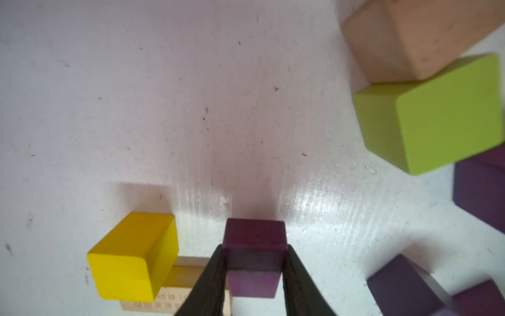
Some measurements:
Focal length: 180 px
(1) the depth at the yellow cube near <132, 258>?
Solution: 8.3 cm
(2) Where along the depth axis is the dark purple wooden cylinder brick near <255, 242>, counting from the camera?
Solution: 8.3 cm
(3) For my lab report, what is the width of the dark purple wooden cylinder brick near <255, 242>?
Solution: 3.0 cm
